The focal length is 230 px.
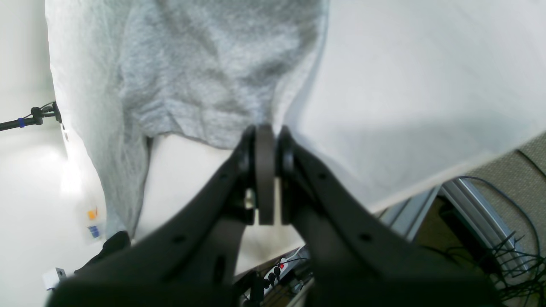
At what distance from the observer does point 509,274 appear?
0.657 metres

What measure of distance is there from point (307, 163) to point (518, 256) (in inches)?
35.68

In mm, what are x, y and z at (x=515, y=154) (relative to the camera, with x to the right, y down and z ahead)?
(632, 1, 599)

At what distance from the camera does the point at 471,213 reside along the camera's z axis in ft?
2.230

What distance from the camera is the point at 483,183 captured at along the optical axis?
0.659 meters

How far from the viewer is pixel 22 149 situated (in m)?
0.889

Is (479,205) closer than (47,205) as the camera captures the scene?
Yes

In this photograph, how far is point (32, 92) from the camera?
79.9cm

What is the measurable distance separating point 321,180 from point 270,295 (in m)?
1.356

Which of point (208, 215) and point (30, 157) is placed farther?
point (30, 157)

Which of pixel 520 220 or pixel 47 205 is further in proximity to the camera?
pixel 47 205

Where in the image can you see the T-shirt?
(192,63)

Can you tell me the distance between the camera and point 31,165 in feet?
2.973

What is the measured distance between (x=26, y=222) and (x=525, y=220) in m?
1.661

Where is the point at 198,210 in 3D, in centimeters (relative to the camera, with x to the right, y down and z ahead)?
(-2.2, 1.7, 6.8)

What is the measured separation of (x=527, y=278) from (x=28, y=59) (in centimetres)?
166.8

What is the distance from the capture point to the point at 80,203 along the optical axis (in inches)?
38.68

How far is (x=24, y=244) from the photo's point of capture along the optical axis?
88.0 centimetres
